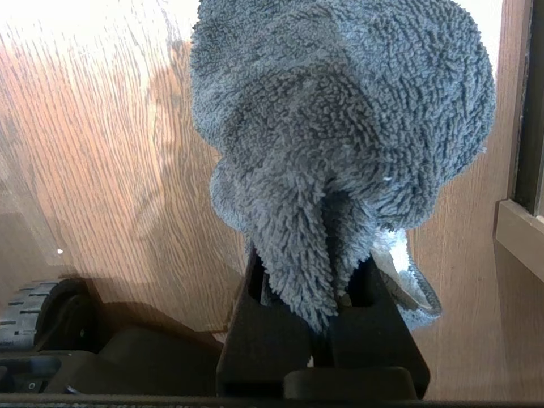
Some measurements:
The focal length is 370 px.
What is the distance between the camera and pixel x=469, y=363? roughly 62.6 cm
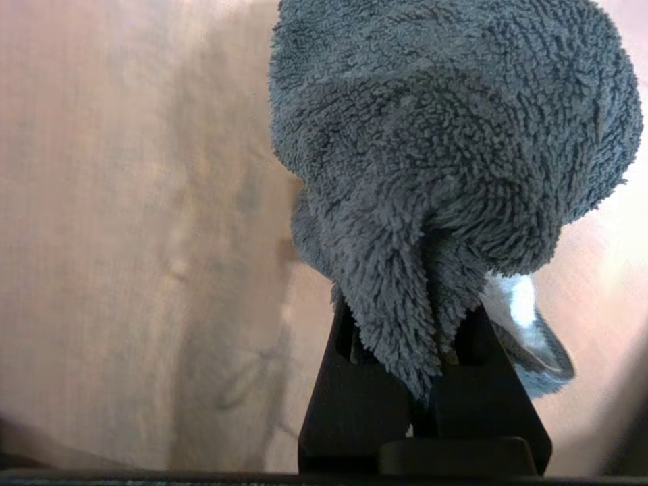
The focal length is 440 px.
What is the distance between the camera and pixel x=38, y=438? roughly 47.0 cm
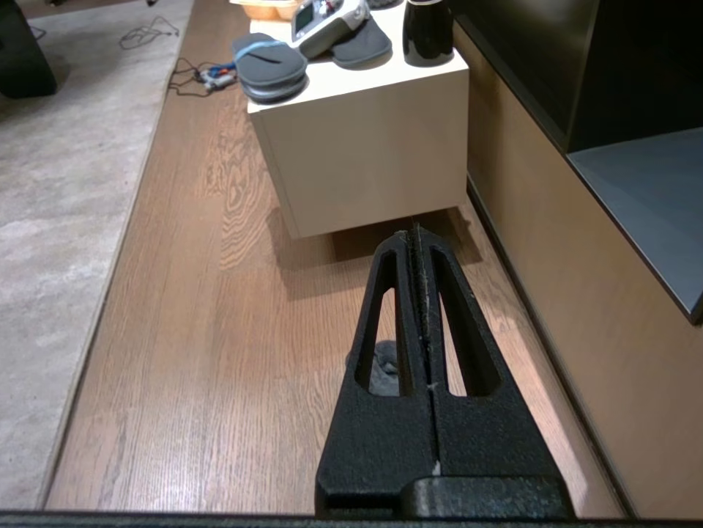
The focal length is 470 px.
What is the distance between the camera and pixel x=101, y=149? roughly 157.7 cm
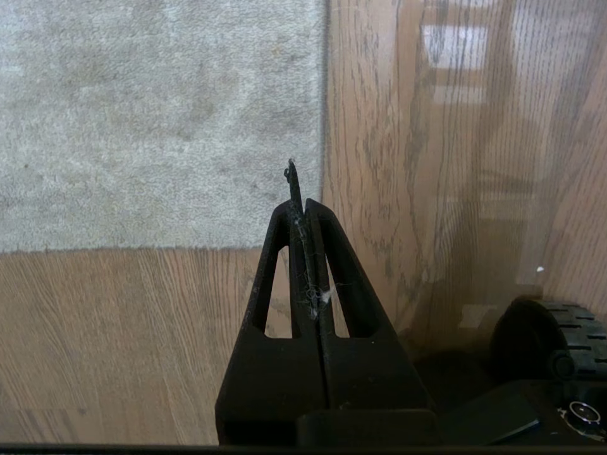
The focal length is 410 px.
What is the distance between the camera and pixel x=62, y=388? roughly 60.2 cm
